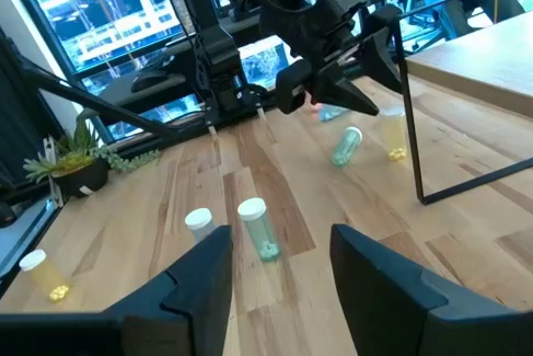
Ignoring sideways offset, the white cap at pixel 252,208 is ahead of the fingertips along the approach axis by 20.6 cm.
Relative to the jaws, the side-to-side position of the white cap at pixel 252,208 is 1.3 cm to the left.
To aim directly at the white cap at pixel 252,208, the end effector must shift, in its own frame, down.
